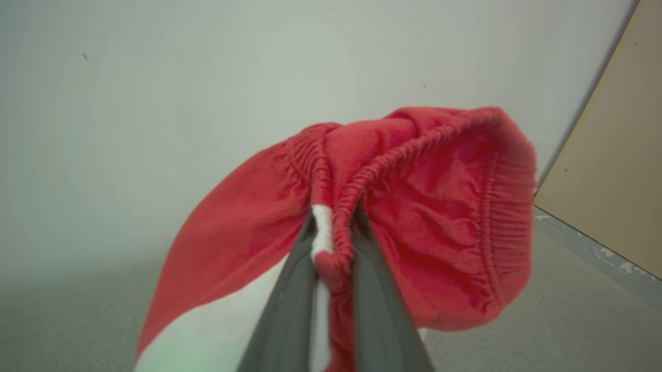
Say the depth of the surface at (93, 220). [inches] 15.2 in or so.
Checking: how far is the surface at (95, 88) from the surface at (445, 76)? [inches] About 24.8 in, straight-line.
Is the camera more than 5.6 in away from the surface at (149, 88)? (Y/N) Y
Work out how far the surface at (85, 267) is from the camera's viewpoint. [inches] Roughly 16.3 in.
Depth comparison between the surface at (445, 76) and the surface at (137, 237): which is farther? That's the surface at (445, 76).
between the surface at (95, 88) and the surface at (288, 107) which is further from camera It's the surface at (288, 107).
